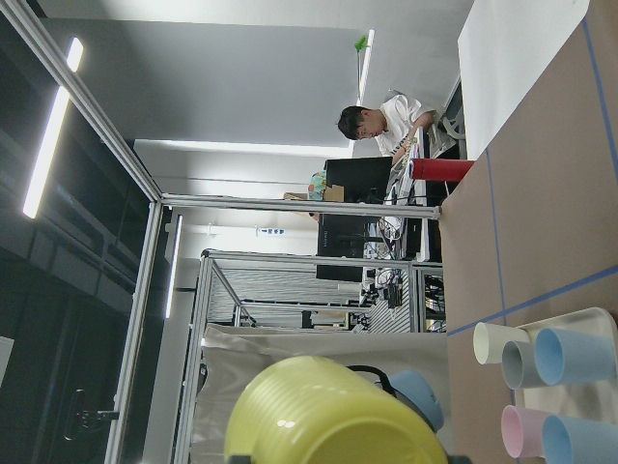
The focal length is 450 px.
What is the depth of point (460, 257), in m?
1.23
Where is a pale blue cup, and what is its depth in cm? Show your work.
Position in the image: (570, 357)
Edge pixels: (575, 332), (575, 383)
Apparent span = 383 - 332 = 51 px
True span ≈ 6.6 cm
Distance from the camera = focal length * true span / apparent span = 450 * 6.6 / 51 = 58.2 cm
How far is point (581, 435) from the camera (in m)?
0.56
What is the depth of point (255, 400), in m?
0.18
